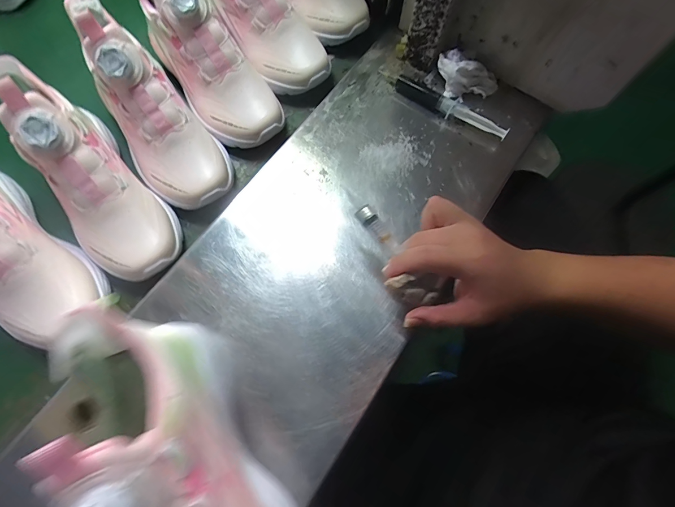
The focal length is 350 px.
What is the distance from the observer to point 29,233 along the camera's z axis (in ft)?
1.099

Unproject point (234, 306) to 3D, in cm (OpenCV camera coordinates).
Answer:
(-10.1, 5.2, 34.3)

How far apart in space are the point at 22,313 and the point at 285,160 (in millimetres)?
294

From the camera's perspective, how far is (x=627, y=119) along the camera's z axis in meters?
0.761

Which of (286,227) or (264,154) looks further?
(264,154)

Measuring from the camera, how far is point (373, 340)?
0.334 meters

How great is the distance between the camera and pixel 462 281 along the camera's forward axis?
283mm

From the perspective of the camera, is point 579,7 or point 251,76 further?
point 251,76

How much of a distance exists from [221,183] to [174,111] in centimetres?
8.7

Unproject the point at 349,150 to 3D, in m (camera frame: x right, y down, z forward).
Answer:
(0.013, -0.118, 0.400)

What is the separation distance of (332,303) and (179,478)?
19.3 cm

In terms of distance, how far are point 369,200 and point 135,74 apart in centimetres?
26.5

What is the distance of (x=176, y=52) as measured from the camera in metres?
0.401

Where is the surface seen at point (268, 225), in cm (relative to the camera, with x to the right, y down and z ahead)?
(-7.4, -3.0, 37.5)

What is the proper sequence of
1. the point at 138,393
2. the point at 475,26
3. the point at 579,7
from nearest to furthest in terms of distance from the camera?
the point at 138,393
the point at 579,7
the point at 475,26

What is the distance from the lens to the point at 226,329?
33.5 centimetres

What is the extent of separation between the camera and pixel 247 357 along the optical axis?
327mm

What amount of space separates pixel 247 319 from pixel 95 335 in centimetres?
14.0

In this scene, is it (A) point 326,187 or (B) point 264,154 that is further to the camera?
(B) point 264,154

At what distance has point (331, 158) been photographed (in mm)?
396

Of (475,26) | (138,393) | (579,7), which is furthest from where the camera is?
(475,26)

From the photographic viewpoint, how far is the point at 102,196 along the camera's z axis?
1.112 feet

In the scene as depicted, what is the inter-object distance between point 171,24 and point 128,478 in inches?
16.35
